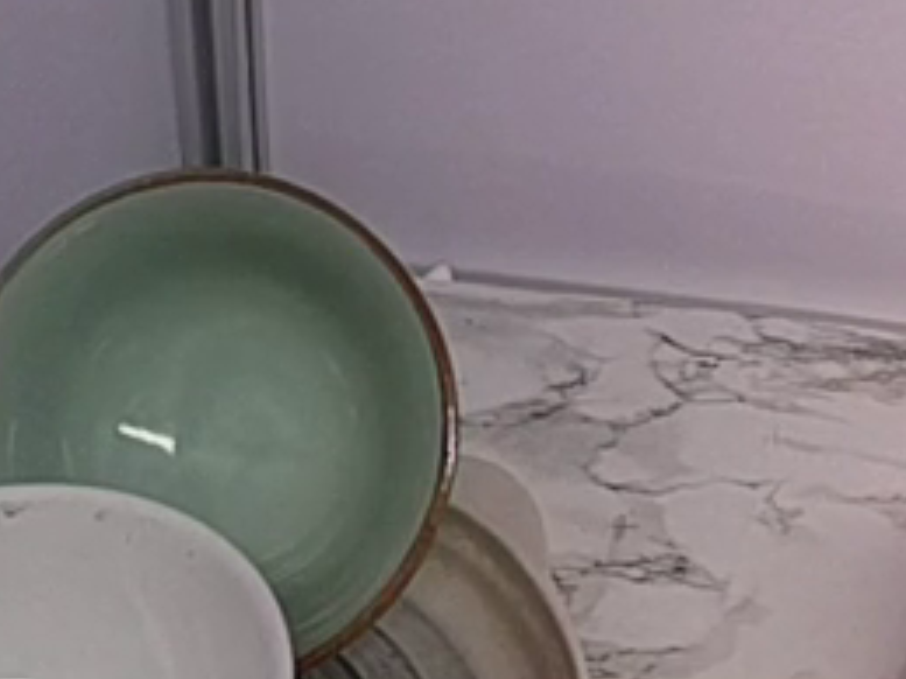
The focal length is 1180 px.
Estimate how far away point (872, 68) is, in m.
0.430
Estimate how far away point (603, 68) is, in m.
0.457
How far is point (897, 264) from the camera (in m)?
0.469
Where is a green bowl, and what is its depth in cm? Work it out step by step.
Position in the image: (211, 348)
Edges: (3, 273), (446, 497)
Apparent span = √((446 − 3)² + (497 − 273)²) = 496 px
Actual span ≈ 11.7 cm
Depth = focal length × actual span / apparent span = 1180 × 11.7 / 496 = 27.8 cm
